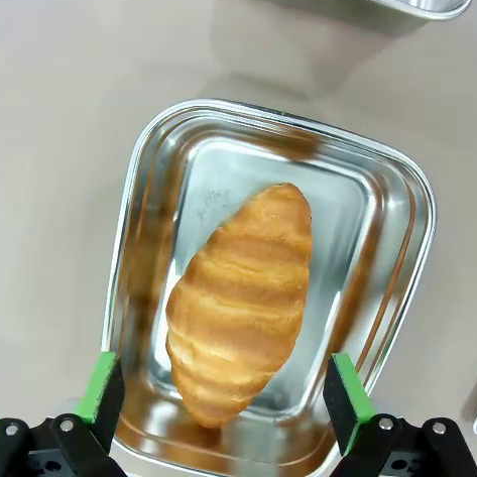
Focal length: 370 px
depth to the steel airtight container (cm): 17.9
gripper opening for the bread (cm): 6.6
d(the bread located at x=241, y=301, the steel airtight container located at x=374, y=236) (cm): 7.6
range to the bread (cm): 16.7
